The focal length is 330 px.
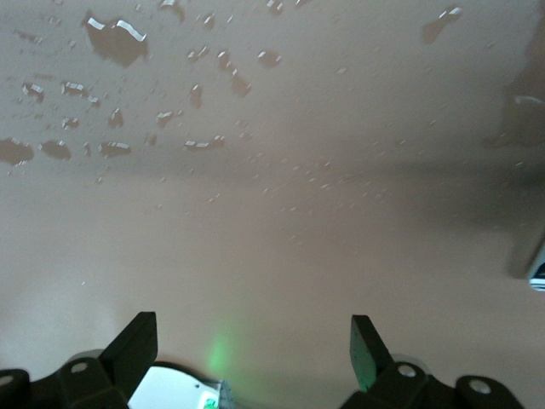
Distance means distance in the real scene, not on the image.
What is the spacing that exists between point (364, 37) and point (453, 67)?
7.4 centimetres

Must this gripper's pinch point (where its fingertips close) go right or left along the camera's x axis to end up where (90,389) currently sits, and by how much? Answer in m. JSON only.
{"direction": "left", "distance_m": 0.041}

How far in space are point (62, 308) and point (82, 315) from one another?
0.03 m

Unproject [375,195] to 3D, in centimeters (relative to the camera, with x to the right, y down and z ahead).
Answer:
(10.1, -1.3, 33.2)

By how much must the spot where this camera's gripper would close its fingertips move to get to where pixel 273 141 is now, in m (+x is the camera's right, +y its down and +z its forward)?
(0.009, -0.125, 0.147)

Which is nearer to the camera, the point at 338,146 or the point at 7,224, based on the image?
the point at 338,146

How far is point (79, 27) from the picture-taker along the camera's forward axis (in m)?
0.27

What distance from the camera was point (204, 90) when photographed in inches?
11.48

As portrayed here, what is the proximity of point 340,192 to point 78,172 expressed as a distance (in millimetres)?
285

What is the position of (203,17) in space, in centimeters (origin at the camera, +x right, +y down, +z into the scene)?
(-5.7, -15.0, 25.7)

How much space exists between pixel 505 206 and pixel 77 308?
59.4cm

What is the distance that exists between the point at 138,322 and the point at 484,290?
39.9 cm

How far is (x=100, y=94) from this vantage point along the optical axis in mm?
305

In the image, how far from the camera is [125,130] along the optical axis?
0.32m

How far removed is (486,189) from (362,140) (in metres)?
0.13

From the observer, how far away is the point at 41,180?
14.75 inches

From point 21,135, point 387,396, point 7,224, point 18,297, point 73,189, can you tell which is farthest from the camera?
point 18,297

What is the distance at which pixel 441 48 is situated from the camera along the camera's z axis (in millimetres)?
249

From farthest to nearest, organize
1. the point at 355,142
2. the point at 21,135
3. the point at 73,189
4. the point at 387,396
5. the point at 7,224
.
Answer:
1. the point at 7,224
2. the point at 73,189
3. the point at 21,135
4. the point at 355,142
5. the point at 387,396

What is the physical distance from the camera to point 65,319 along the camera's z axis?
1.768 feet

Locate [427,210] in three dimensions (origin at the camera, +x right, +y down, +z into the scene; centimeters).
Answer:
(15.5, 0.3, 33.4)

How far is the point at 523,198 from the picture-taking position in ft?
1.03

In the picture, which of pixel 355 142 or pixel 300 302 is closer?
pixel 355 142

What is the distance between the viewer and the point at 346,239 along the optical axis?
369 mm

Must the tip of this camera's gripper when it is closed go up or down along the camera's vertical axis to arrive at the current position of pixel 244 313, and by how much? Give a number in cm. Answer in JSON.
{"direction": "down", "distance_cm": 8.8}

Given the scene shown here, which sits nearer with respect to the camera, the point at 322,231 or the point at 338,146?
the point at 338,146

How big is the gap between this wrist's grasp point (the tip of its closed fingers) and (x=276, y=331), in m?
0.34
